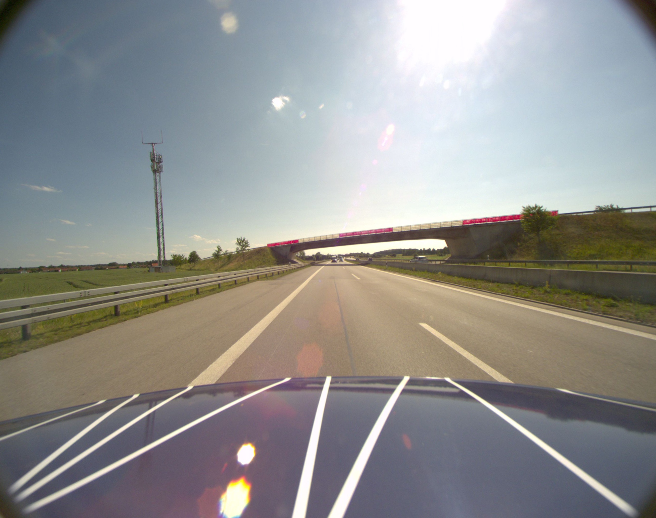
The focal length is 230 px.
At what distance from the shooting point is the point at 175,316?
728cm

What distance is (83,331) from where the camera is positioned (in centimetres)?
584

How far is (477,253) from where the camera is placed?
44896mm

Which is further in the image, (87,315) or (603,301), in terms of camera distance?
(603,301)

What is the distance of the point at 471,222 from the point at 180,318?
49.8 m

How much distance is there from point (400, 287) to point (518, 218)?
42.3 metres

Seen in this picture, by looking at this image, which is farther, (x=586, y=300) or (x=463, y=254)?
(x=463, y=254)

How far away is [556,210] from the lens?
3839 centimetres

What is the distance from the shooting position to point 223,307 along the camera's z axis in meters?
8.39

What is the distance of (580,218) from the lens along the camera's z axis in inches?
1408

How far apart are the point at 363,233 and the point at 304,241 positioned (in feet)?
59.1

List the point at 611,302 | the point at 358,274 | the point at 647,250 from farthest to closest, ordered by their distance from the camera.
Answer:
1. the point at 647,250
2. the point at 358,274
3. the point at 611,302

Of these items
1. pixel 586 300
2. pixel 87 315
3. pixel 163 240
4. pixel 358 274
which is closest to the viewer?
pixel 87 315

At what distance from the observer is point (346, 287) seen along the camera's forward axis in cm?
1281

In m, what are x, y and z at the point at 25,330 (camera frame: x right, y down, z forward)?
(-6.01, 1.37, 4.56)

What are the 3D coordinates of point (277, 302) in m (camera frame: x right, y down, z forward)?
(-2.05, 1.62, 9.12)

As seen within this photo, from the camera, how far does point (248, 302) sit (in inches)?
361

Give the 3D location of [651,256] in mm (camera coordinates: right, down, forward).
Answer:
(37491, -610, 26829)

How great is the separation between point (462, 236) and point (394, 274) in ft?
107

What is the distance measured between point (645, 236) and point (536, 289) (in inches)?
1565

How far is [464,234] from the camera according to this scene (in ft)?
152

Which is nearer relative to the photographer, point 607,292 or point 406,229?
point 607,292

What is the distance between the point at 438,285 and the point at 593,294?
19.3ft
